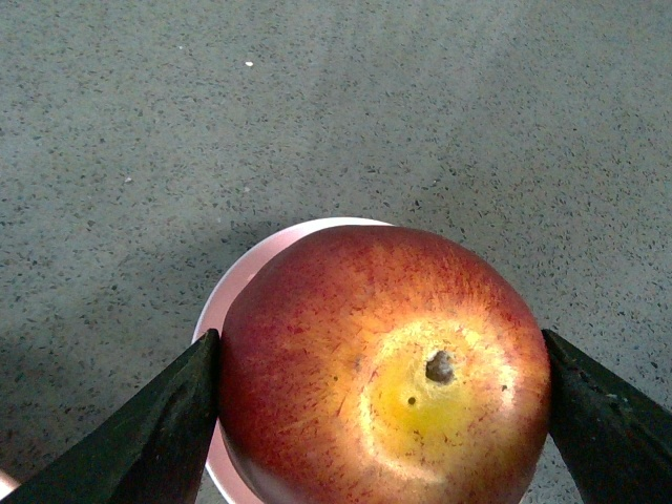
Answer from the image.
### Is the plate at 242,265 left or right of the gripper, and by how much?
Options: 4 centimeters left | 4 centimeters right
4 centimeters left

### Say how far the tool tip is from the apple at 385,368.
Options: 5 centimeters | 3 centimeters
3 centimeters

### Looking down the gripper's axis, how far ahead of the tips is the plate at 242,265?
Options: 17 centimeters | 3 centimeters | 5 centimeters | 10 centimeters
5 centimeters

